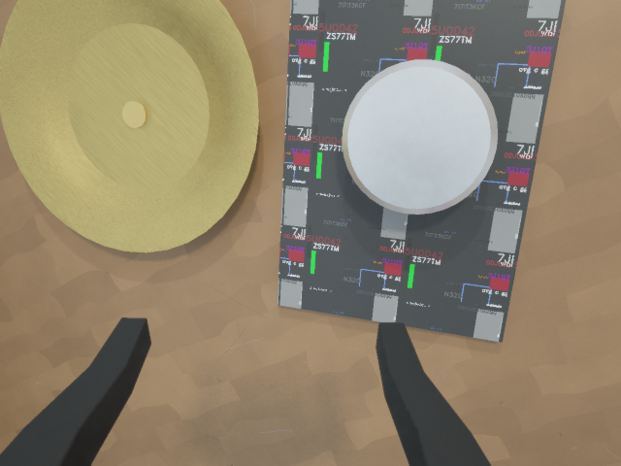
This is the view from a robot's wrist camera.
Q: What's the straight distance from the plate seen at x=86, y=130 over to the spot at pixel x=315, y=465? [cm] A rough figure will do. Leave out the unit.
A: 32
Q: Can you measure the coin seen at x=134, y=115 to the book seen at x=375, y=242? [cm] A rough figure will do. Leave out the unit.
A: 20
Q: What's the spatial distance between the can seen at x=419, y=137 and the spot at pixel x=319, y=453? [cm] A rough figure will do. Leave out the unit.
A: 27
